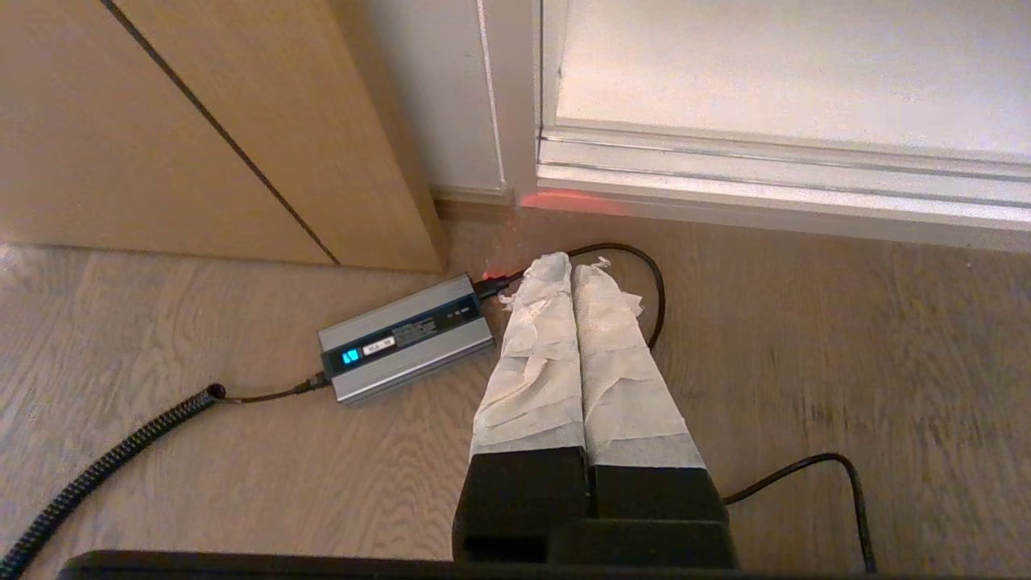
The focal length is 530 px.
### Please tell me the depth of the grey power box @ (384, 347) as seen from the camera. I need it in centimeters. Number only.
70.2

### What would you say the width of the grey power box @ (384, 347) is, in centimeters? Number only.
10.7

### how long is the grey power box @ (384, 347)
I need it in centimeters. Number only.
22.2

